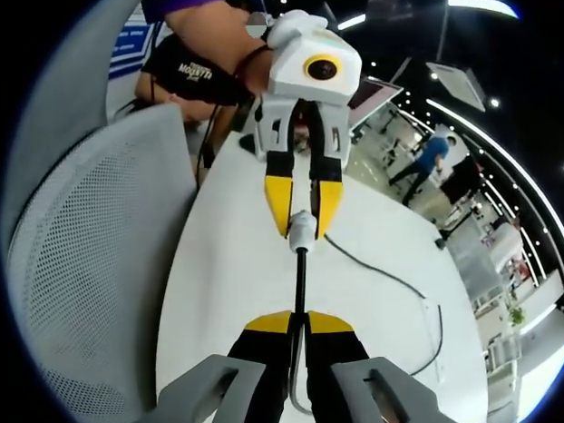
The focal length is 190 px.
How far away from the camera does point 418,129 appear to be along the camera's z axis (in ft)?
13.490

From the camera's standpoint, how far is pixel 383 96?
18.24 inches

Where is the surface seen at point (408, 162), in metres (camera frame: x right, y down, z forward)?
(2.615, -1.048, 3.293)

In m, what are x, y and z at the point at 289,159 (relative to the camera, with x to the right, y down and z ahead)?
(0.006, -0.043, 0.155)

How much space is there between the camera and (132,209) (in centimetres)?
18.1

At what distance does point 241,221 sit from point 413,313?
0.446 metres

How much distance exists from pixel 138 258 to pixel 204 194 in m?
0.173

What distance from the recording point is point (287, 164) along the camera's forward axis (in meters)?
0.155

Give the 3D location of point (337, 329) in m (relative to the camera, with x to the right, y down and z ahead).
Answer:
(0.026, 0.055, 0.075)

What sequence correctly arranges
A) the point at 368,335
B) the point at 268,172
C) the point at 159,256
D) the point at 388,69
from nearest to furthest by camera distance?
the point at 268,172 < the point at 159,256 < the point at 368,335 < the point at 388,69

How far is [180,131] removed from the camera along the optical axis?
26.2cm

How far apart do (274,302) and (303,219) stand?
0.158m

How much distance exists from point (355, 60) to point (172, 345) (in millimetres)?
324

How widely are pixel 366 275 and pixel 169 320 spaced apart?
37.0 centimetres

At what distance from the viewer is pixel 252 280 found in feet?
0.853

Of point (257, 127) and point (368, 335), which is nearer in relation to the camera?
point (257, 127)

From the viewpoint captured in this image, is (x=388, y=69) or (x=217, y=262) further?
(x=388, y=69)

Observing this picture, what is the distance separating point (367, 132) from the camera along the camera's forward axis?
485.0 centimetres

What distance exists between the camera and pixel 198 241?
264mm

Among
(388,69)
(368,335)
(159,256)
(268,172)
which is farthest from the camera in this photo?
(388,69)

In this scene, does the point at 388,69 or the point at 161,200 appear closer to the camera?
the point at 161,200

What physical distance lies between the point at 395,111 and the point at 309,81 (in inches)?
241.29

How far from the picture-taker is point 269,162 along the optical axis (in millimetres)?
154
